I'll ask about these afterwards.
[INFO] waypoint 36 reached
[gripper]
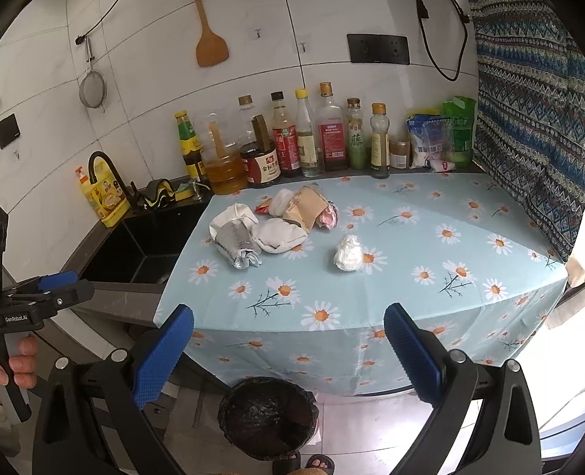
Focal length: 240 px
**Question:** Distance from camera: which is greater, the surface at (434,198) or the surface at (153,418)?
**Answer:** The surface at (153,418).

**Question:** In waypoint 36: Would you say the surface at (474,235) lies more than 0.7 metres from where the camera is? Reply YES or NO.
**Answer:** NO.

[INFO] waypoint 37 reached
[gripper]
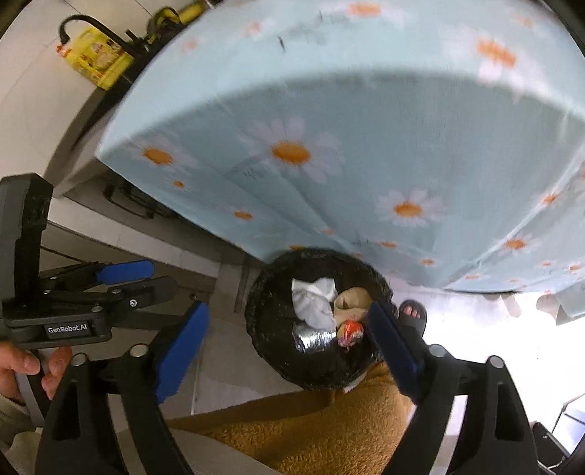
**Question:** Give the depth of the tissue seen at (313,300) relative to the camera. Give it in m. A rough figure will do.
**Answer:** Around 0.42 metres.

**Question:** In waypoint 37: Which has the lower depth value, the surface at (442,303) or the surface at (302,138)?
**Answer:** The surface at (302,138).

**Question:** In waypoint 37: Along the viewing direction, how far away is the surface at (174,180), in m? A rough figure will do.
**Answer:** Around 0.19 metres.

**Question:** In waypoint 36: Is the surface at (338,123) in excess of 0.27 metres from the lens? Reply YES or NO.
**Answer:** YES.

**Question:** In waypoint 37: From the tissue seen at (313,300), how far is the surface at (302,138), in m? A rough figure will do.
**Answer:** Around 0.35 metres.

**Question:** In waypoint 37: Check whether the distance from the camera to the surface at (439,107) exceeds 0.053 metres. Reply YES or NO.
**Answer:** YES.

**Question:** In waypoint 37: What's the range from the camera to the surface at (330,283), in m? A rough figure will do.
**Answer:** Around 0.45 metres.

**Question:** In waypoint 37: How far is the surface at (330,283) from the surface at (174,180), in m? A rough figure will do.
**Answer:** Around 0.34 metres.

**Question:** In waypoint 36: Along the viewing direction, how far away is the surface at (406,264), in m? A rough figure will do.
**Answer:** Around 0.36 metres.

